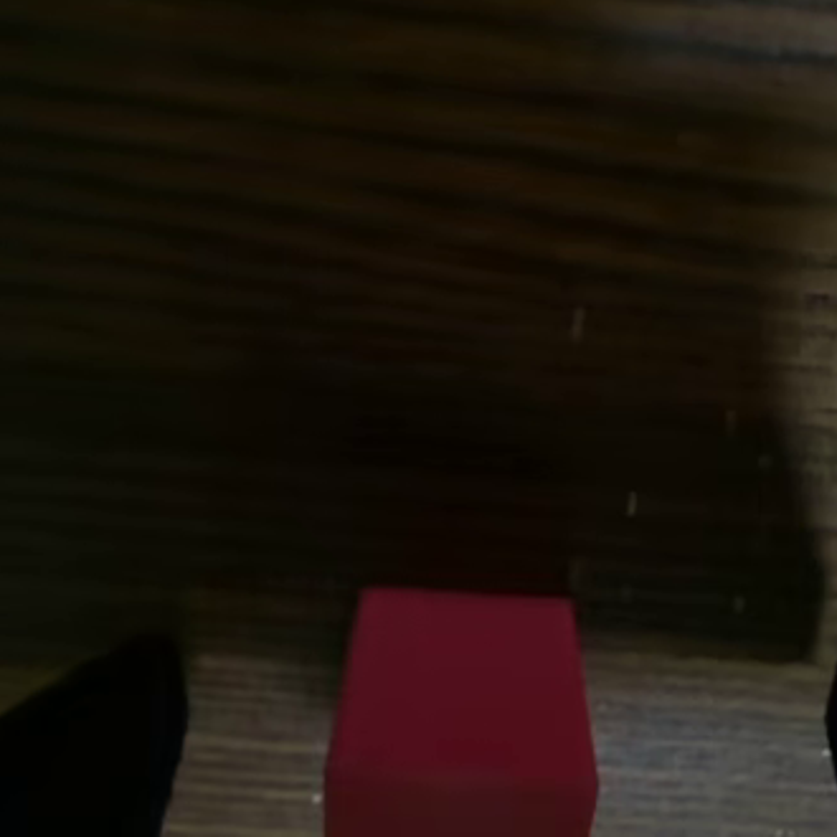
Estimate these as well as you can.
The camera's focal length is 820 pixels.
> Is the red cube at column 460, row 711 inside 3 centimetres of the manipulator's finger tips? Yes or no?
yes
